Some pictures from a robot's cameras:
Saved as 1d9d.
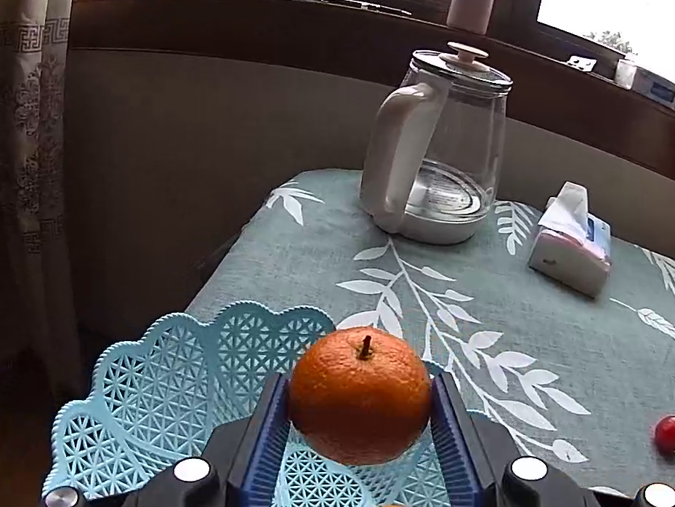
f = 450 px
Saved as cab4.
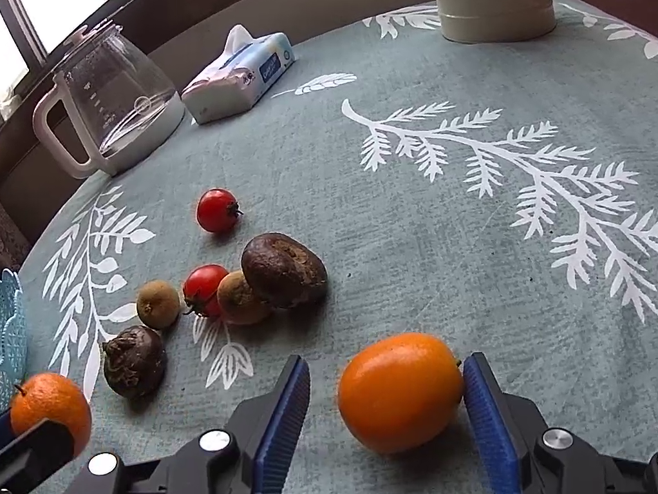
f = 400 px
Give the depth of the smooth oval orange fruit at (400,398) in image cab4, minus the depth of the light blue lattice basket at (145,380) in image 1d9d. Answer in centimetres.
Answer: -9.0 cm
